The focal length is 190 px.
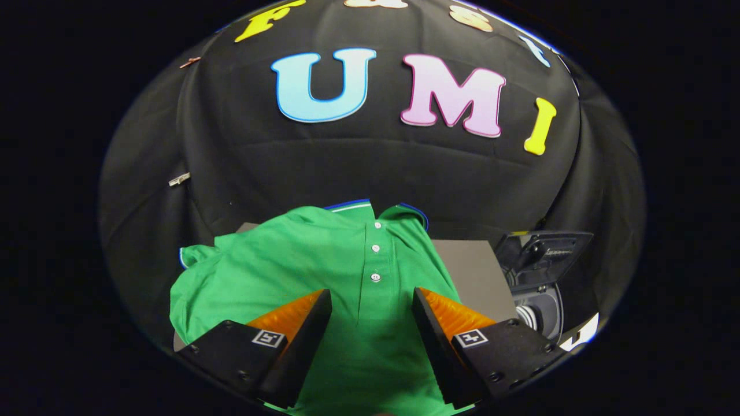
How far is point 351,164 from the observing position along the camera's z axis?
0.62 metres

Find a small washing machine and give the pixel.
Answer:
(543, 300)

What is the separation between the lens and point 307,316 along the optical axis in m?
0.09

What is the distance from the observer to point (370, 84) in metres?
0.45

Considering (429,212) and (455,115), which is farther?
(429,212)

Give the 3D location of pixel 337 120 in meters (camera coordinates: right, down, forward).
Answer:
(-0.119, -0.330, 0.517)

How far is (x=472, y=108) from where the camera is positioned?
1.580 feet

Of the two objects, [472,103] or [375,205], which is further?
[375,205]

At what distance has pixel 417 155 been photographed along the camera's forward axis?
1.966 feet

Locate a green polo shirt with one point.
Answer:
[289, 266]

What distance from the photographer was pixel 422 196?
69.6 centimetres

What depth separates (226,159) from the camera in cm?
55.1

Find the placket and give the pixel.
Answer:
(374,260)

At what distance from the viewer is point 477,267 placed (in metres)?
0.20

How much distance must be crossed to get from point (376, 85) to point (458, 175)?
18.47 inches

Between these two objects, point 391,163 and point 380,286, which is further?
point 391,163

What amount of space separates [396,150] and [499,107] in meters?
0.46

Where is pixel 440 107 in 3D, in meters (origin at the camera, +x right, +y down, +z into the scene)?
(0.214, -0.392, 0.492)

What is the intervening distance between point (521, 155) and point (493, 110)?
0.846 feet

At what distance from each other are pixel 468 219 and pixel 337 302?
77.2cm

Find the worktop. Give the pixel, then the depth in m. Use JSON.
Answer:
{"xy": [468, 271], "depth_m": 0.191}
